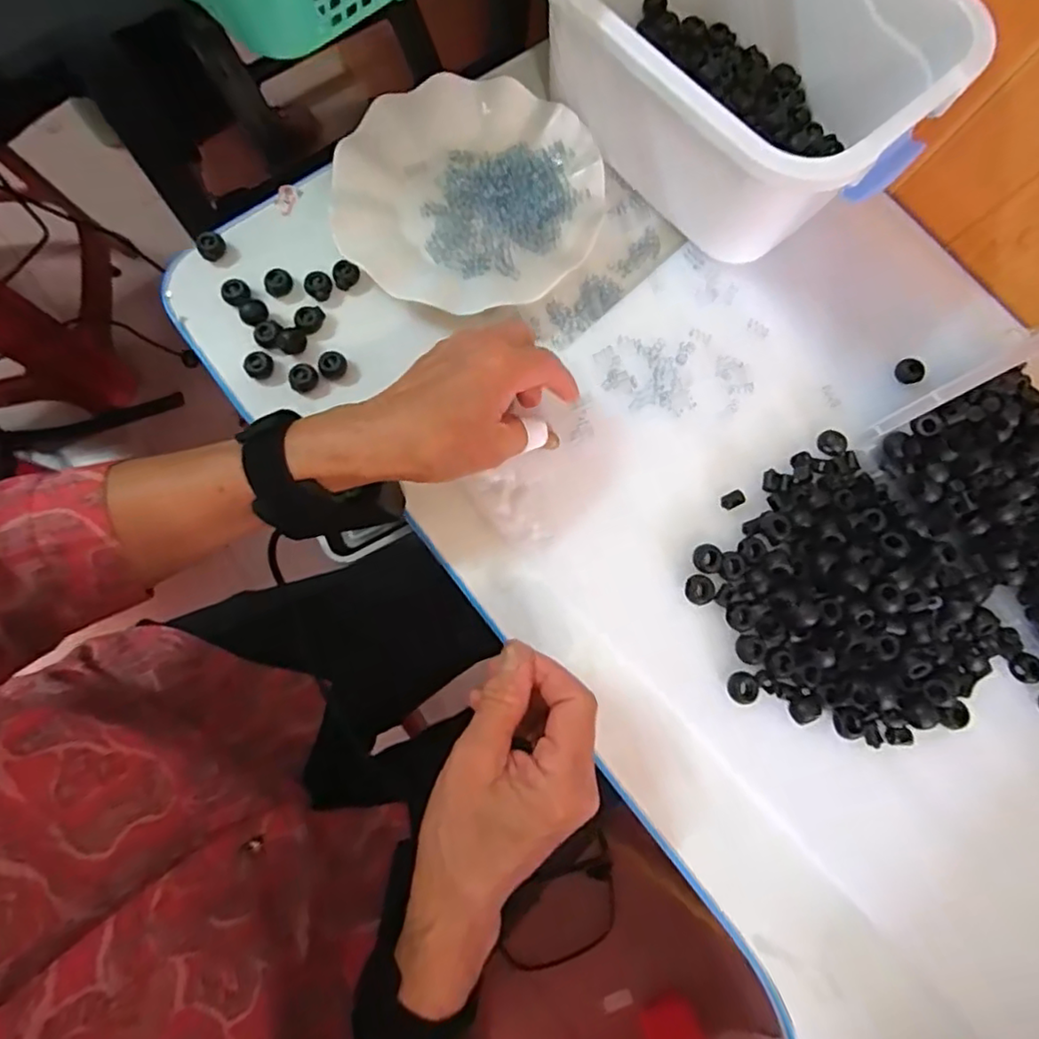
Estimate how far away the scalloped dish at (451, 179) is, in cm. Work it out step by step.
Endpoints: (331, 195), (606, 195)
Actual size ≈ 19.5 cm
Size in the image = 606 - 331 = 275 px
Focal length ≈ 620 px
Distance = focal length × actual size / size in the image = 620 × 19.5 / 275 = 44.0 cm
